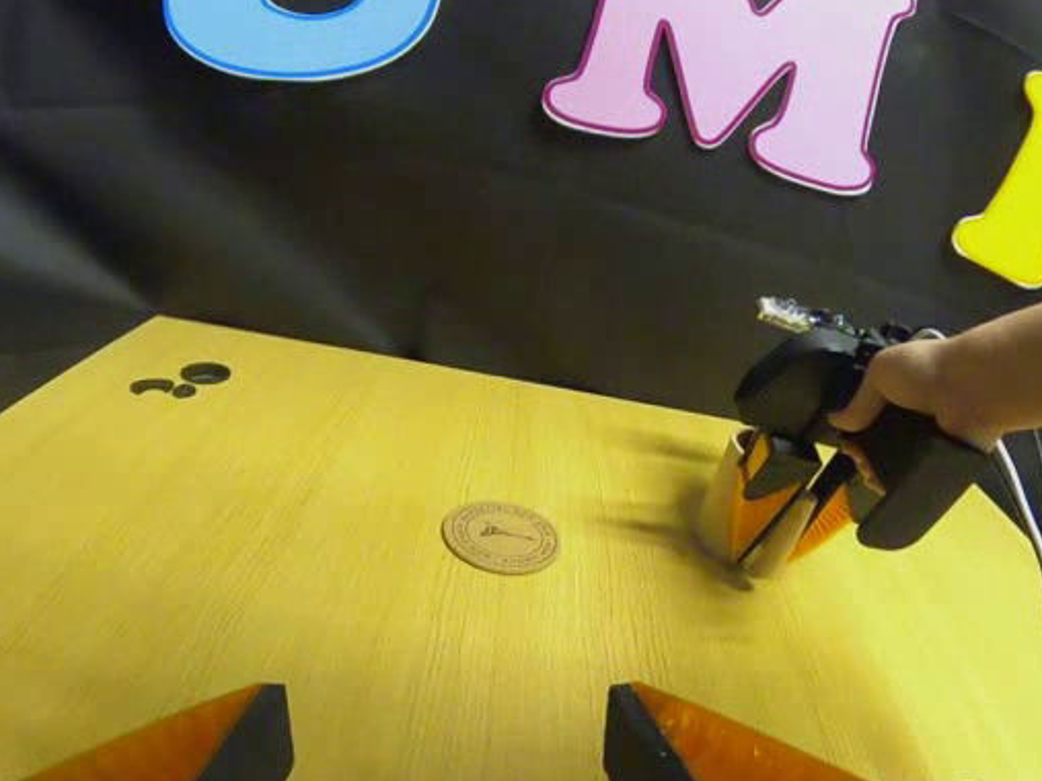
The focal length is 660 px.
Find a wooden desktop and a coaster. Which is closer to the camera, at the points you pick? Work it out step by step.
Wooden desktop: at (68, 576), depth ≈ 34.0 cm
Coaster: at (500, 539), depth ≈ 47.4 cm
Compare the depths: 34.0 < 47.4
Answer: wooden desktop
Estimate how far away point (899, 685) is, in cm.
35.1
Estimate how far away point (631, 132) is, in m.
0.565
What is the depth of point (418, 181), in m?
0.604
